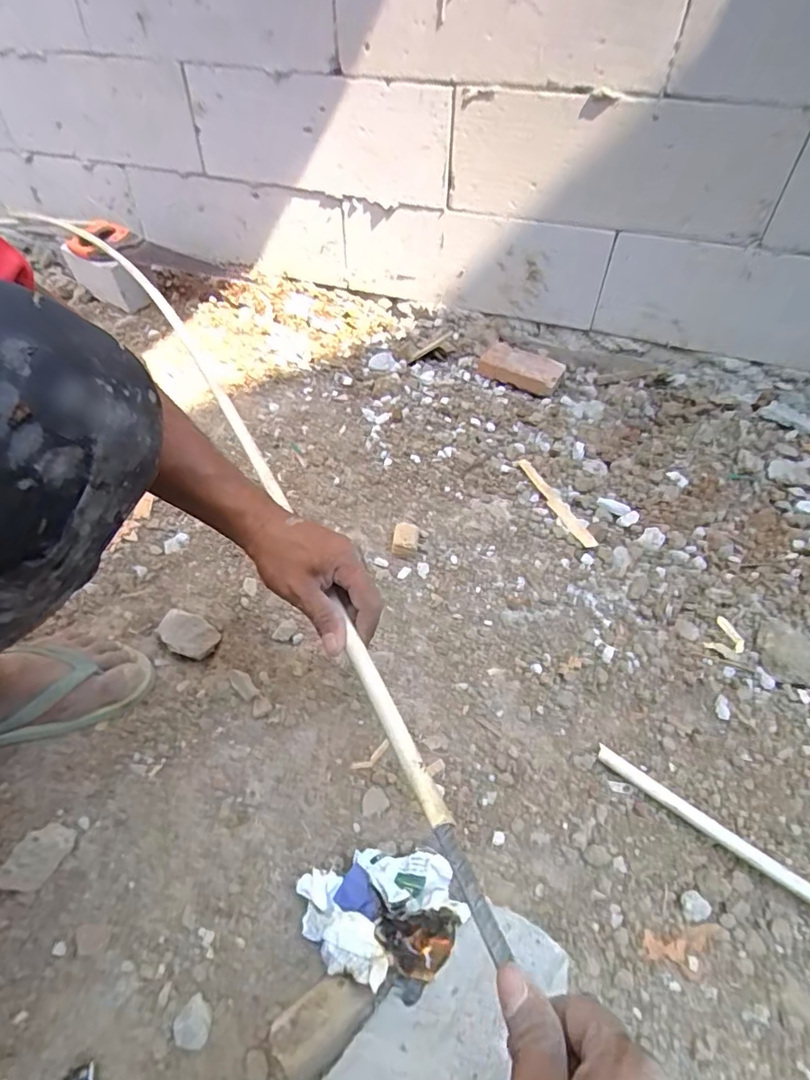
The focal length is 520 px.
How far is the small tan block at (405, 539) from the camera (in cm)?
75.8
